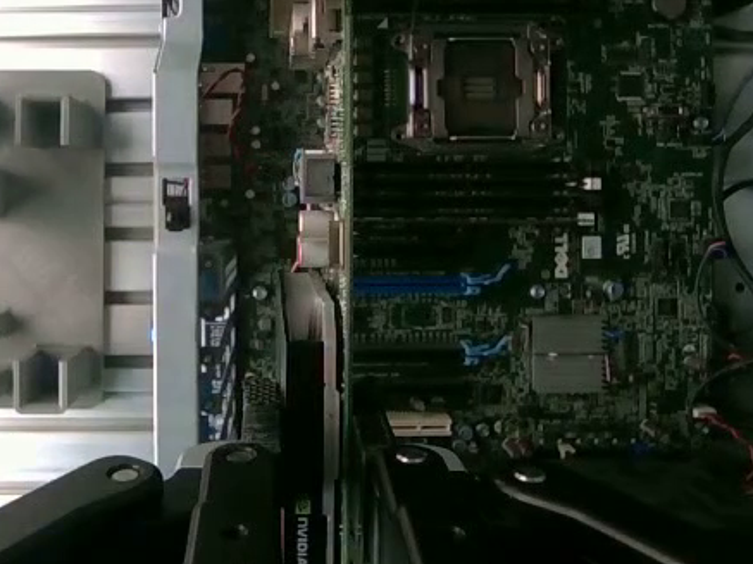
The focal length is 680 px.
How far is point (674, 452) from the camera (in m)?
0.400
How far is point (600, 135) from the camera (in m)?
0.403
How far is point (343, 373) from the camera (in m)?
0.137
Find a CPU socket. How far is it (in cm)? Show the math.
Pixel: (478, 81)
Endpoints: (409, 83), (548, 83)
Apparent span = 548 - 409 = 139 px
Physical span: about 8.3 cm
Distance from the camera = focal length * physical span / apparent span = 680 * 8.3 / 139 = 40.6 cm
